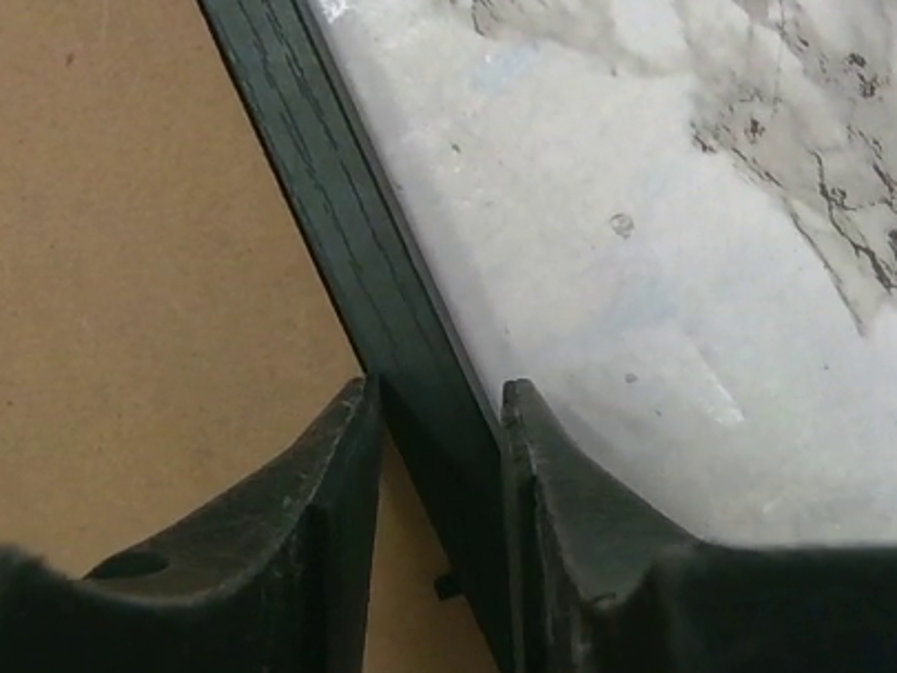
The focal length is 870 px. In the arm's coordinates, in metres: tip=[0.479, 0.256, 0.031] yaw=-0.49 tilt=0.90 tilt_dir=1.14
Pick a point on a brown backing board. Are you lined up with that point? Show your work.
Brown backing board: at (47, 313)
Going straight down, the gripper lands at: (449, 396)
Error right in the picture ≈ -0.076 m
Error up in the picture ≈ 0.015 m
Picture right, in the arm's axes = (cos(yaw), sin(yaw)) = (cos(-0.49), sin(-0.49)) = (0.882, -0.471)
Picture up, in the arm's axes = (-sin(yaw), cos(yaw)) = (0.471, 0.882)
Move = error right · picture right + error up · picture up = -0.076 · (0.882, -0.471) + 0.015 · (0.471, 0.882) = (-0.060, 0.049) m
Goal = tip + move = (0.479, 0.256) + (-0.060, 0.049) = (0.419, 0.305) m
Distance to move = √((-0.060)² + 0.049²) = 0.077 m
Lined up (within 0.02 m)? 0.077 ≥ 0.02, so no
